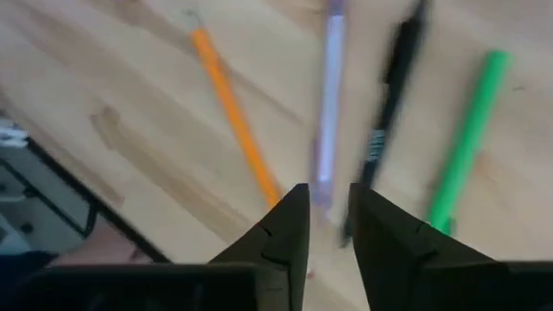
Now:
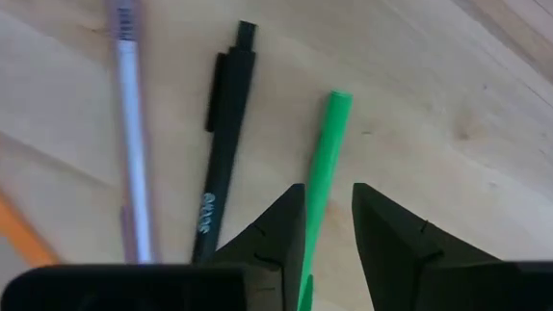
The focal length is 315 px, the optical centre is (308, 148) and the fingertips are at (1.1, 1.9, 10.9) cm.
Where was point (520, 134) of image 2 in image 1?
out of view
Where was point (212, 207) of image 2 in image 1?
[380, 140]
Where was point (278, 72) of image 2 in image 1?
[446, 37]
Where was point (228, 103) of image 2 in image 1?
[404, 61]
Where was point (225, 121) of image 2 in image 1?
[397, 76]
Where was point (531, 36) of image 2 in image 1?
out of view
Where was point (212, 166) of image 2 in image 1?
[386, 109]
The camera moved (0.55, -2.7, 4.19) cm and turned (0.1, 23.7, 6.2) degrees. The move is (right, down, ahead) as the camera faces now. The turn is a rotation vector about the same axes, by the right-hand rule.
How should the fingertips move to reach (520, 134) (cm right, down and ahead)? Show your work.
Same point in image 1: out of view, so can't triangulate
Estimated depth ≈ 12.9 cm
Right of the camera = (x - centre x) · depth / focal length = (520 - 308) · 12.9 / 315 = 8.7 cm
Down from the camera = (y - centre y) · depth / focal length = (134 - 148) · 12.9 / 315 = -0.6 cm
From the fingertips = (right, down, depth) - fingertips = (8.7, -0.6, 12.9) - (1.1, 1.9, 10.9) = (7.6, -2.5, 2.0) cm
Is that point where the fingertips would close? no
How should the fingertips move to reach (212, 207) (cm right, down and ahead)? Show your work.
Same point in image 1: (380, 140)
Lens distortion: small
Without the rotation = (380, 140) rotated by (-0.1, -23.7, -6.2) degrees = (247, 140)
Shift in y = 140 - 207 = -67 px
Pixels from centre = 140 - 148 = -8 px
Depth = (focal length · move down - pixels from centre · move ahead) / shift = (315 · (-2.7) - (-8) · 4.19) / (-67) = (-850.5 - (-33.52)) / (-67) = -816.98 / (-67) = 12.2 cm
Right of the camera = (x - centre x) · depth / focal length = (212 - 308) · 12.2 / 315 = -3.7 cm
Down from the camera = (y - centre y) · depth / focal length = (207 - 148) · 12.2 / 315 = 2.3 cm
From the fingertips = (right, down, depth) - fingertips = (-3.7, 2.3, 12.2) - (1.1, 1.9, 10.9) = (-4.8, 0.4, 1.3) cm
Is that point where the fingertips would close? maybe
